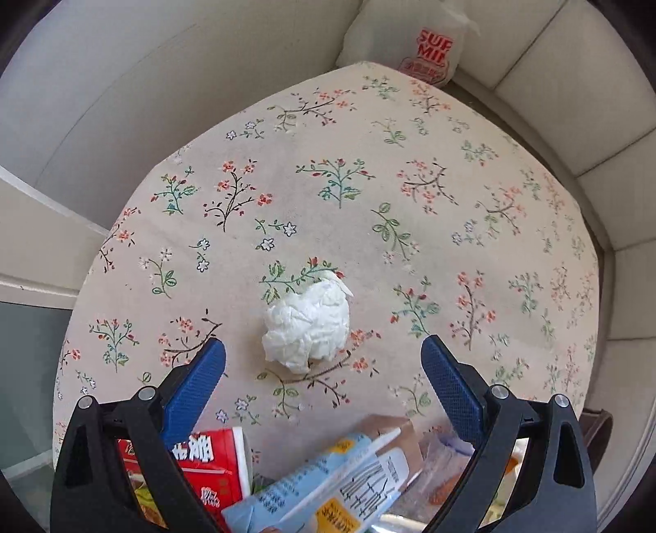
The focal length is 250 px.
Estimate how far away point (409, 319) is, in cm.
16.7
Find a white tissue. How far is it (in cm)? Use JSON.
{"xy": [308, 324], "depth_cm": 13.0}
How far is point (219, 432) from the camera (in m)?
0.110
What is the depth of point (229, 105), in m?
0.345
